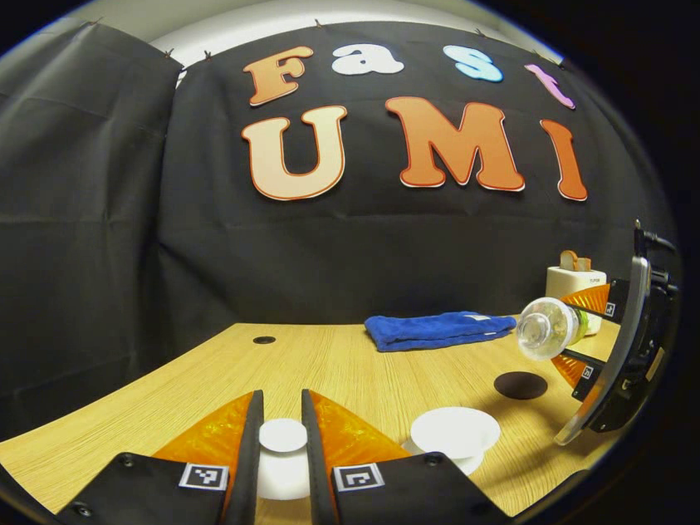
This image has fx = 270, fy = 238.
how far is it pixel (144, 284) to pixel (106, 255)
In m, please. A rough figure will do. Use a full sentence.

The distance of pixel (144, 284) from pixel (106, 255) is about 0.17m.

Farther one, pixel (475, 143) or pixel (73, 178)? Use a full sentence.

From the camera's viewpoint, the farther of pixel (475, 143) and pixel (73, 178) is pixel (475, 143).

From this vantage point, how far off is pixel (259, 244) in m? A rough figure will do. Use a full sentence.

The photo places pixel (259, 244) at a depth of 0.72m.

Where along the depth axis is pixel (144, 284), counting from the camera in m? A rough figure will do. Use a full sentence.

In this image, the depth of pixel (144, 284) is roughly 0.59m.

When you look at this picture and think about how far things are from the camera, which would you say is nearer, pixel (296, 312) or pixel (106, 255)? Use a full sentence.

Between pixel (296, 312) and pixel (106, 255), the one closer to the camera is pixel (106, 255).

